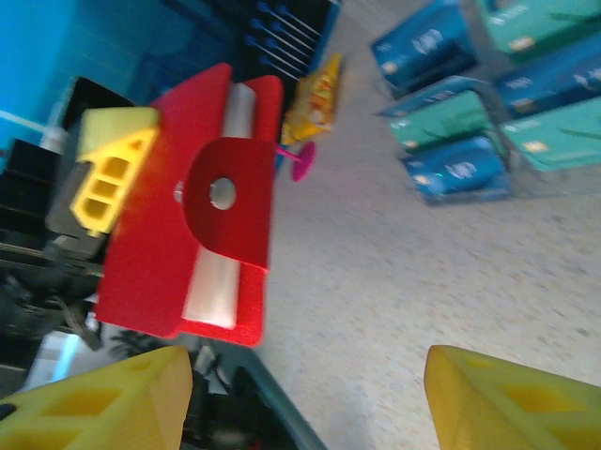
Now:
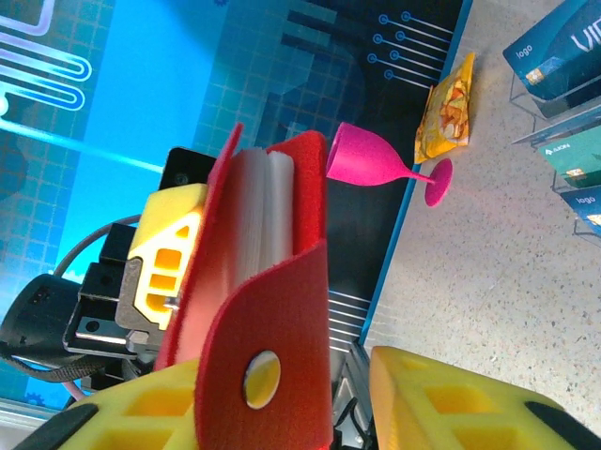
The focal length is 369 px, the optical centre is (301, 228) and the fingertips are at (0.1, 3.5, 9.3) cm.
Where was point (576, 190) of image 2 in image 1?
[410, 157]
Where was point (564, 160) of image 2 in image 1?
[404, 133]
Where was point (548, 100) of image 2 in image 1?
[398, 87]
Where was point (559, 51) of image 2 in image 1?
[406, 51]
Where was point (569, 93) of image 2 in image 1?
[410, 84]
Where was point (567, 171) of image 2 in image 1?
[405, 142]
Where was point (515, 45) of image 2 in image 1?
[380, 42]
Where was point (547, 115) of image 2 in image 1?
[396, 98]
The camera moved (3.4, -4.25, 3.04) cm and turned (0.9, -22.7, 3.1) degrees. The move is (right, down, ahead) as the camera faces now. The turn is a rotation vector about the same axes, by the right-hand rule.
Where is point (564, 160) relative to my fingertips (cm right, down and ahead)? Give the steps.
Match in image 1: (404, 133)
Lens distortion: small
With the camera's turn undone = (404, 133) rotated by (-0.9, 22.7, -3.1) degrees = (584, 108)
Shift in y = 108 − 160 = -52 px
Pixels from centre = 108 − 228 = -120 px
Depth = (focal length × move down − pixels from centre × move ahead) / shift = (369 × (-4.25) − (-120) × 3.04) / (-52) = (-1568.25 − (-364.8)) / (-52) = -1203.45 / (-52) = 23.1 cm
Right of the camera ≈ 16.7 cm
Down from the camera ≈ -4.3 cm
From the fingertips = (right, down, depth) − fingertips = (16.7, -4.3, 23.1) − (0.1, 3.5, 9.3) = (16.6, -7.8, 13.8) cm
If I closed now, would that point be between the fingertips? no
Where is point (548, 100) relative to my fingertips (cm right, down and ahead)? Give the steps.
Match in image 1: (398, 87)
Lens distortion: small
With the camera's turn undone = (398, 87) rotated by (-0.9, 22.7, -3.1) degrees = (572, 54)
Shift in y = 54 − 100 = -46 px
Pixels from centre = 54 − 228 = -174 px
Depth = (focal length × move down − pixels from centre × move ahead) / shift = (369 × (-4.25) − (-174) × 3.04) / (-46) = (-1568.25 − (-528.96)) / (-46) = -1039.29 / (-46) = 22.6 cm
Right of the camera ≈ 15.4 cm
Down from the camera ≈ -8.0 cm
From the fingertips = (right, down, depth) − fingertips = (15.4, -8.0, 22.6) − (0.1, 3.5, 9.3) = (15.3, -11.5, 13.3) cm
If I closed now, would that point be between the fingertips? no
